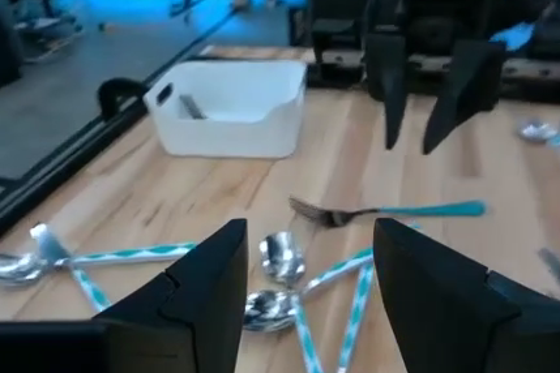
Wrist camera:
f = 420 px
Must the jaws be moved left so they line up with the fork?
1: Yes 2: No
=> 2
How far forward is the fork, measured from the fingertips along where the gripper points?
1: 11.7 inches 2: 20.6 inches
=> 1
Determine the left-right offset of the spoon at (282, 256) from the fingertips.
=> left 0.1 inches
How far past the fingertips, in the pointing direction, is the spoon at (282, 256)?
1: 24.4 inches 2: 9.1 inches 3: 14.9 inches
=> 2
